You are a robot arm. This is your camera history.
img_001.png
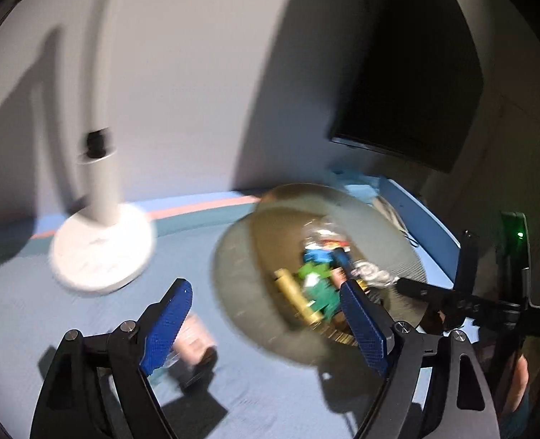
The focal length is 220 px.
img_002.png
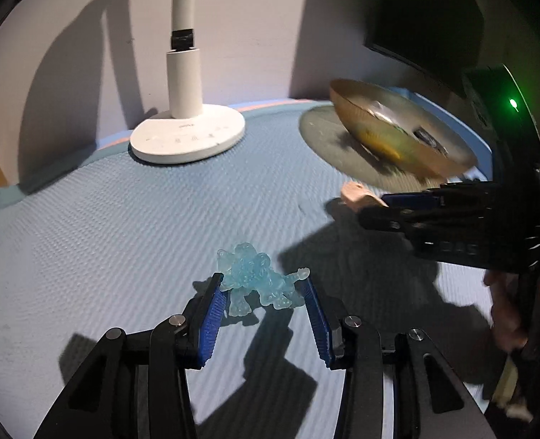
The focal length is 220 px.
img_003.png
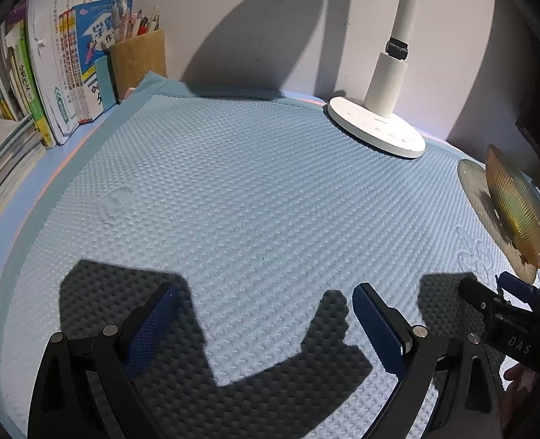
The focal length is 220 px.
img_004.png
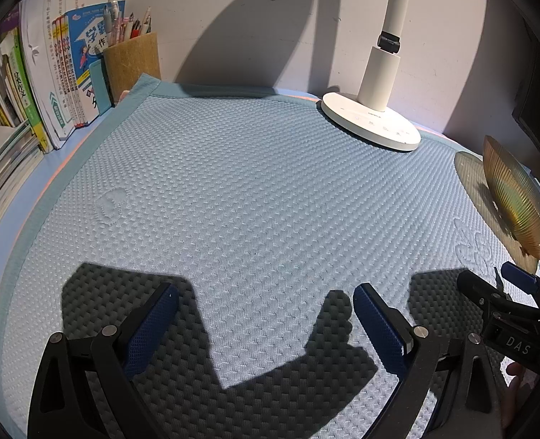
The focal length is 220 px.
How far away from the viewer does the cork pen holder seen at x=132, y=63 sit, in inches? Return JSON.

{"estimate_in": 8.6}

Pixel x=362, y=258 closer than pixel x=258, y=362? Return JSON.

{"estimate": false}

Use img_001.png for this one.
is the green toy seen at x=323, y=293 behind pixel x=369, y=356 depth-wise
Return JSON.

{"estimate": true}

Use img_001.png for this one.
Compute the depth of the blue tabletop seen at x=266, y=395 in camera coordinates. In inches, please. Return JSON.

{"estimate_in": 6.4}

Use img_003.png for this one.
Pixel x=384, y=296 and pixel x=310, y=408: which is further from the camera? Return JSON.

{"estimate": "pixel x=384, y=296"}

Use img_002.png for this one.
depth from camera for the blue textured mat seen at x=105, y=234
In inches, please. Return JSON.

{"estimate_in": 6.1}

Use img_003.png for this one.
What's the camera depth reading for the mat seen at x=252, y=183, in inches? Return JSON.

{"estimate_in": 6.7}

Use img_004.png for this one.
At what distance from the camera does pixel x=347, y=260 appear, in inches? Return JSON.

{"estimate_in": 5.4}

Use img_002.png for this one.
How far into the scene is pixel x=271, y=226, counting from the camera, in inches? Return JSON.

{"estimate_in": 7.2}

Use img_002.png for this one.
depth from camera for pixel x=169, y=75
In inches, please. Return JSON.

{"estimate_in": 8.8}

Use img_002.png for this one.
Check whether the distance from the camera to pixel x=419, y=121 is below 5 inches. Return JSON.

{"estimate": false}

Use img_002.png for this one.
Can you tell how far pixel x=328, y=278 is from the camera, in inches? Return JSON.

{"estimate_in": 6.2}

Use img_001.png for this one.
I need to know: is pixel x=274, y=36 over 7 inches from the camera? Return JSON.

{"estimate": true}

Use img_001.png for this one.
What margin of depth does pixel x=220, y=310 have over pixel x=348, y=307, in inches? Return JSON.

{"estimate_in": 4.9}

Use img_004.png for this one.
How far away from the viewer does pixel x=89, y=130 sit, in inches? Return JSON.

{"estimate_in": 9.2}

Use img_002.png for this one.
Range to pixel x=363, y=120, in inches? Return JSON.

{"estimate_in": 8.7}

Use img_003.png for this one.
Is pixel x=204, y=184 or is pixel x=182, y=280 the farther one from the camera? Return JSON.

{"estimate": "pixel x=204, y=184"}

